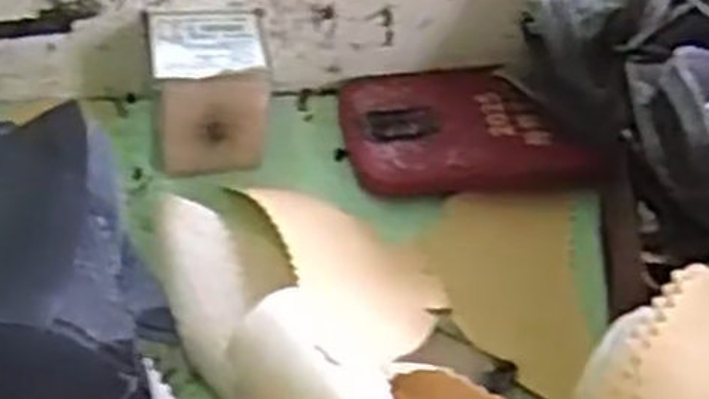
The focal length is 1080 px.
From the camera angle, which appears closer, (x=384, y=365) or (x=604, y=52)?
(x=384, y=365)

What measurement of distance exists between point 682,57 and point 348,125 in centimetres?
15.8

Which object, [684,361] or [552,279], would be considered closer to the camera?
[684,361]

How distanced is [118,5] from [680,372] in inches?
11.33

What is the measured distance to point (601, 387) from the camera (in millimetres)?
398

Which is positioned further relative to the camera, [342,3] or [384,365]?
[342,3]

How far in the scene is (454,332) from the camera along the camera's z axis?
46.0 centimetres

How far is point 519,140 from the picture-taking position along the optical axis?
1.753 feet

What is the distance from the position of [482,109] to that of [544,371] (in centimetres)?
14.3

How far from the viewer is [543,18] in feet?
1.670

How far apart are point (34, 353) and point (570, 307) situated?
0.830 ft

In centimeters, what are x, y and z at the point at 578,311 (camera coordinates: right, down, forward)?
(9.6, 4.9, 48.7)

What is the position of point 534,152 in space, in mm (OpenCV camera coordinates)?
(84, -22, 533)

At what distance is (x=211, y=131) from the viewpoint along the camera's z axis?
49.5cm

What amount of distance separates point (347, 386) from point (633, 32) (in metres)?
0.219

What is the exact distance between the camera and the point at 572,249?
51.4 centimetres

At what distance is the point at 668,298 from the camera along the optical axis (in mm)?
414

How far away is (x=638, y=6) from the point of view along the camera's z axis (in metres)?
0.489

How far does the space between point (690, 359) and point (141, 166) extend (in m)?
0.255

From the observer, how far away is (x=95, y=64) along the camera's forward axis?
0.520 m

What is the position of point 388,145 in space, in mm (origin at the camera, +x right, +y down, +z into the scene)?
(15, -26, 525)
